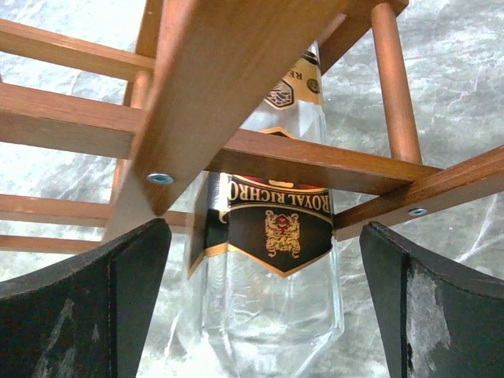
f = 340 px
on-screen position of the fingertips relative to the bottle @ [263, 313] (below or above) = above
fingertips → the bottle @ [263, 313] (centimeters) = 4
